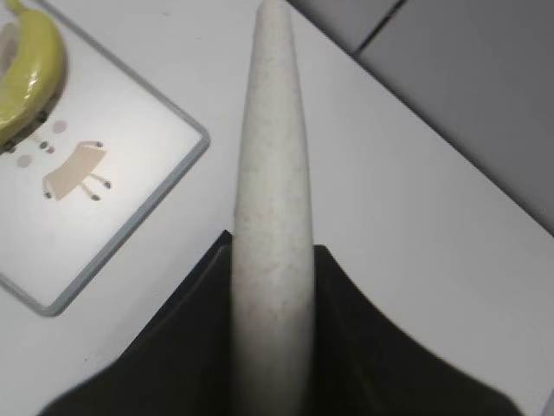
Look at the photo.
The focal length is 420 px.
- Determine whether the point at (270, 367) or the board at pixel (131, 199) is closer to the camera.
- the point at (270, 367)
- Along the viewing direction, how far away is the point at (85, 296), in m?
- roughly 0.380 m
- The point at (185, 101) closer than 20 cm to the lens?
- no
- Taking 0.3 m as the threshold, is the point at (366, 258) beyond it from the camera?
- yes
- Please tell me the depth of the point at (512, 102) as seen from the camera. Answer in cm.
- roughly 39.7 cm
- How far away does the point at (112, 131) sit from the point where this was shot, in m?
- roughly 0.401 m
